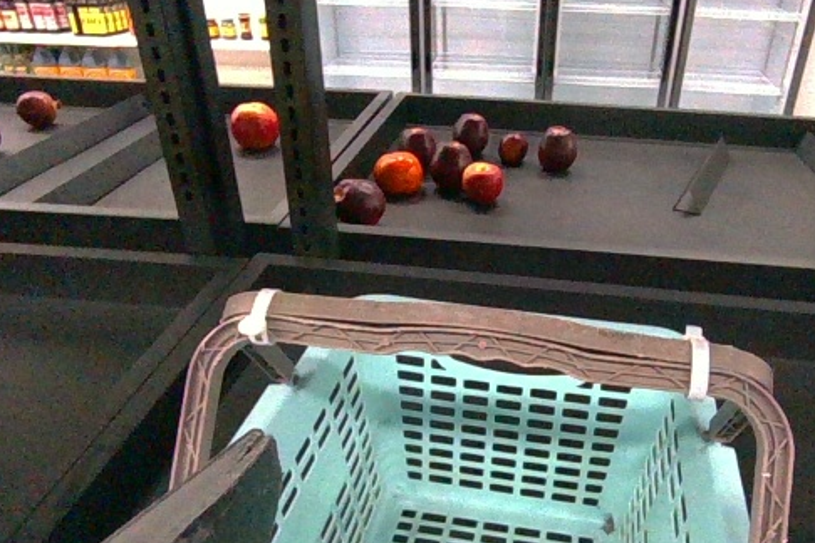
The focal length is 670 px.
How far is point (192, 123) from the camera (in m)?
0.804
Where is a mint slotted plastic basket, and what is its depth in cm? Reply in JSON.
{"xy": [498, 535], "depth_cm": 57.7}
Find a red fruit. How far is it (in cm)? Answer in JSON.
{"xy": [483, 180], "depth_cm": 120.2}
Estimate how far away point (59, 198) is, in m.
1.172
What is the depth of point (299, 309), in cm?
32.8
